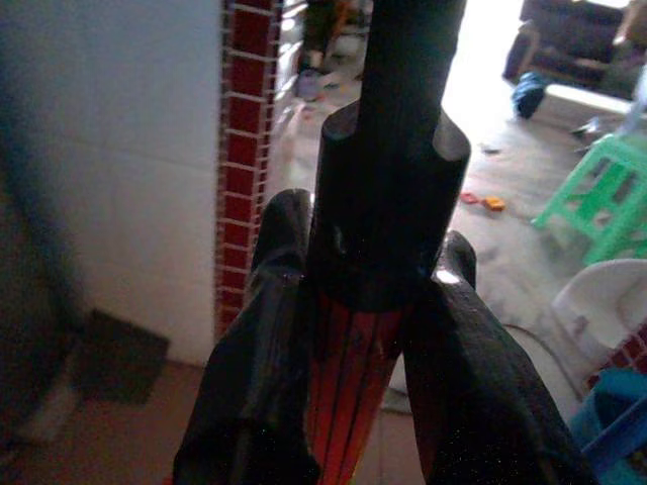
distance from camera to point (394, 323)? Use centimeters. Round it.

8 cm.

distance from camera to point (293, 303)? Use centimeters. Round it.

7 cm.

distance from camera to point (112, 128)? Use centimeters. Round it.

60 cm.

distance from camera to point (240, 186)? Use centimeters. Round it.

61 cm.

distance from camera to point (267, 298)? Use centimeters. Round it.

7 cm.

